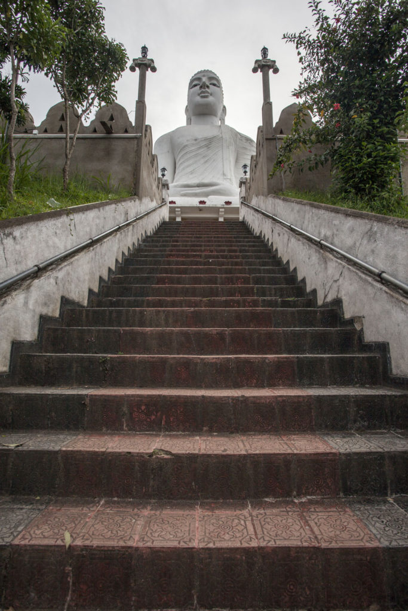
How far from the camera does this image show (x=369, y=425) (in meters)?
2.04

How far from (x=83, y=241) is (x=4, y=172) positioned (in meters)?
1.10

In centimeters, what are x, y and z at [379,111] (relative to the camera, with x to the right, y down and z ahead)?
(241, -266, 462)

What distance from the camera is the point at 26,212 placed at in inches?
119

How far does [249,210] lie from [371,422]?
6351 mm

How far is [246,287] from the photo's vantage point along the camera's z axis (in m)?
3.68

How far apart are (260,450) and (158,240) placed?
16.3 feet

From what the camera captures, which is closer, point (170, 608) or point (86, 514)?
point (170, 608)

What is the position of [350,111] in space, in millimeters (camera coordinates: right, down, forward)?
(2046, -2708, 4699)

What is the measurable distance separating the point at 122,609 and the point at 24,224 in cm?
248

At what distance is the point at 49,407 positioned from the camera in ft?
6.73

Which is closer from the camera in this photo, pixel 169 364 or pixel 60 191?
pixel 169 364

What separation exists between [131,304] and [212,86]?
14022 mm

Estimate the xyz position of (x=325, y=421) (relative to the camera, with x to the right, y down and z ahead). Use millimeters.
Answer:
(738, 703, 2043)

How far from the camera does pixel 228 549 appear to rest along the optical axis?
133cm

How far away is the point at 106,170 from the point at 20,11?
12.3 feet

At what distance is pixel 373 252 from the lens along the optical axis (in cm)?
273

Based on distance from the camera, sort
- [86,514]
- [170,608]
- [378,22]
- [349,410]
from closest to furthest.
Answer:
1. [170,608]
2. [86,514]
3. [349,410]
4. [378,22]

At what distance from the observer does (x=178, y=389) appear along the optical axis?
2258 millimetres

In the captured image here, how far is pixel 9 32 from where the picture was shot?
9.61ft

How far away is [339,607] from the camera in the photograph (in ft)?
4.29

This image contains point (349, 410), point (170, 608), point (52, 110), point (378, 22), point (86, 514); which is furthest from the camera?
point (52, 110)
